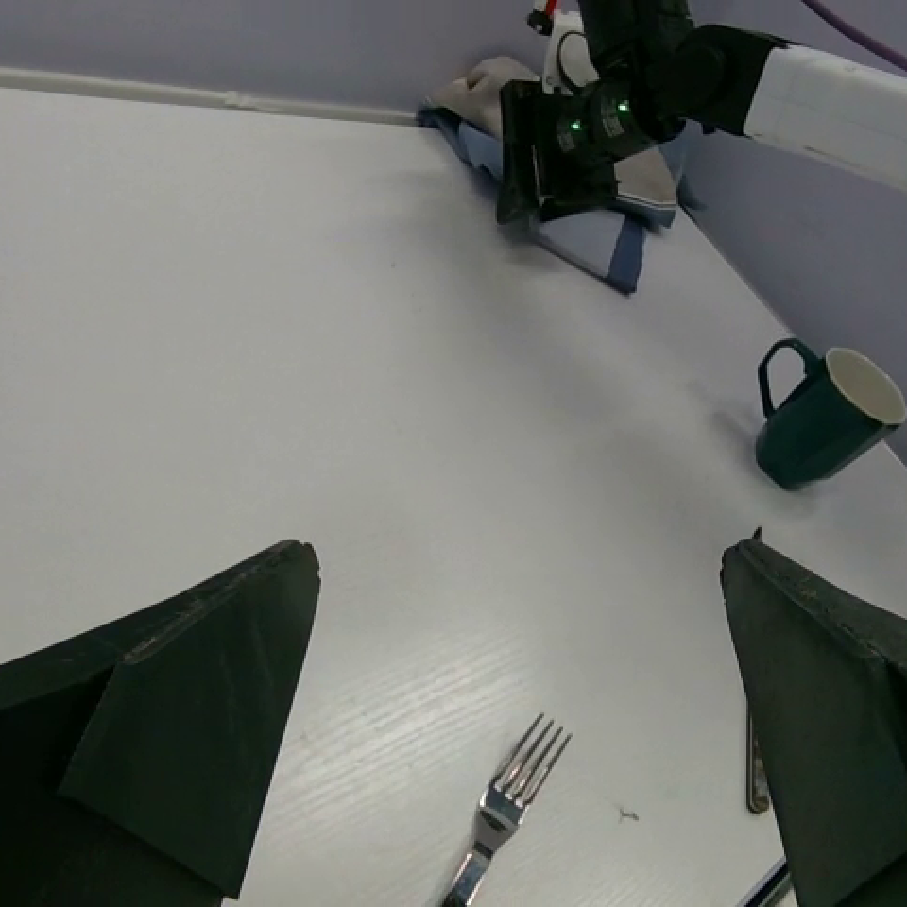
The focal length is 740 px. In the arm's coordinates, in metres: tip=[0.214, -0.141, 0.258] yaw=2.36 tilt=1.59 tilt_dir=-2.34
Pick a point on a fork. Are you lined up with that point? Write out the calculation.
Fork: at (524, 773)
Where the gripper would land if lowered vertically: (284, 838)
Error right in the image ≈ 0.116 m
Error up in the image ≈ 0.045 m
Image right, in the arm's axes = (cos(yaw), sin(yaw)) = (cos(2.36), sin(2.36)) = (-0.710, 0.704)
Image up, in the arm's axes = (-sin(yaw), cos(yaw)) = (-0.704, -0.710)
Move = error right × image right + error up × image up = 0.116 × (-0.710, 0.704) + 0.045 × (-0.704, -0.710) = (-0.114, 0.050) m
New position = tip + move = (0.214, -0.141) + (-0.114, 0.050) = (0.100, -0.091) m
Distance to move = √((-0.114)² + 0.050²) = 0.124 m
Lined up (within 0.02 m)? 0.124 ≥ 0.02, so no
